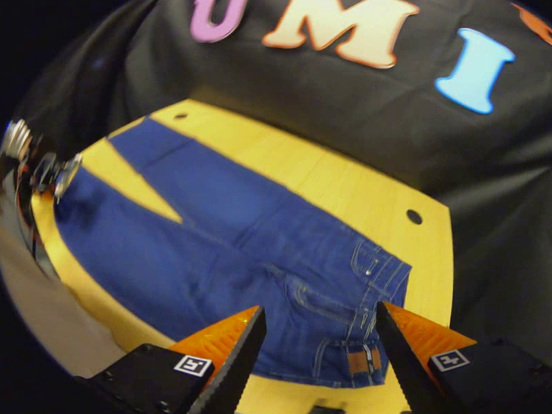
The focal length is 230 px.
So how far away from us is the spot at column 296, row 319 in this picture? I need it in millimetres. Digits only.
300
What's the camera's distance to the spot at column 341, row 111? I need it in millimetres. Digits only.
514
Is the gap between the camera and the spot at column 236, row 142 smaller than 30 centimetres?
no
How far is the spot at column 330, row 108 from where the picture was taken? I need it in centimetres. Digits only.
52.2
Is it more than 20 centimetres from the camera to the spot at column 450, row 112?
yes
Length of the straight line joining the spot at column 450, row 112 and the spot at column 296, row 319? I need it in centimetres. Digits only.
61.3
